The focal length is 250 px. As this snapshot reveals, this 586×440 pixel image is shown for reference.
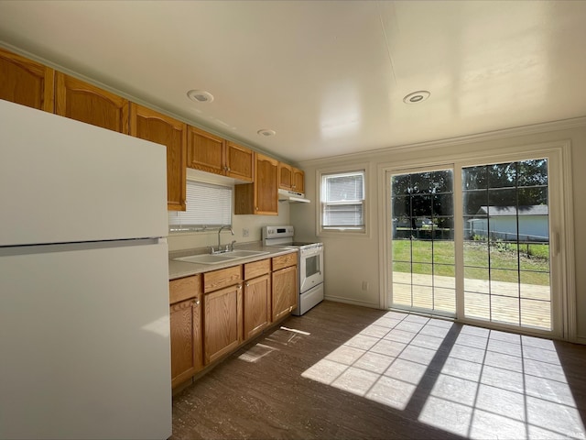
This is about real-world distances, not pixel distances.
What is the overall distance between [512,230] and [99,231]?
3.90 metres

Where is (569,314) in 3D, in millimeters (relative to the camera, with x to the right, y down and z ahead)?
(2911, 999, 2654)

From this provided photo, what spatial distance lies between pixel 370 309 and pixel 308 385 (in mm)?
1956

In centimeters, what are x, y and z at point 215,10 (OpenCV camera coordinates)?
(-38, -102, 123)

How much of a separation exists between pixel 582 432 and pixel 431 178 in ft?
8.66

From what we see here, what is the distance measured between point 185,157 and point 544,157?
377 centimetres

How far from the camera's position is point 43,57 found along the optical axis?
1573 mm

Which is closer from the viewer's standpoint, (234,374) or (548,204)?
(234,374)

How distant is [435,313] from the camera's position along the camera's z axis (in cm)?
339

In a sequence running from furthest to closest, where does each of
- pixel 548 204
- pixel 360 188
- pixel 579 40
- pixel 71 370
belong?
pixel 360 188, pixel 548 204, pixel 579 40, pixel 71 370

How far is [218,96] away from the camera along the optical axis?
205cm

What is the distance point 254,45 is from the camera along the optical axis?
1463mm

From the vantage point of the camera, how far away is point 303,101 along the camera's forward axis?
213cm

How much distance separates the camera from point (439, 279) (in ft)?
11.0

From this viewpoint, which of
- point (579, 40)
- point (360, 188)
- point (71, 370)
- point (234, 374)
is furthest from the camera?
point (360, 188)

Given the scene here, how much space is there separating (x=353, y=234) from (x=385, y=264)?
0.62 m

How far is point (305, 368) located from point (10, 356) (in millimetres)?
1893

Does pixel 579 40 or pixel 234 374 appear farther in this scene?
pixel 234 374

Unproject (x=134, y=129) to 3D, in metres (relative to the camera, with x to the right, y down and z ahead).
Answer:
(-1.17, -0.66, 1.85)

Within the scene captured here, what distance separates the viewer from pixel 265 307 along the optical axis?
2.80m

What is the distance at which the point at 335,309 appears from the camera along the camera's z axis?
3639mm

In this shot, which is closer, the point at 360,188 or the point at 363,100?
the point at 363,100

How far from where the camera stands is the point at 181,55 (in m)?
1.55
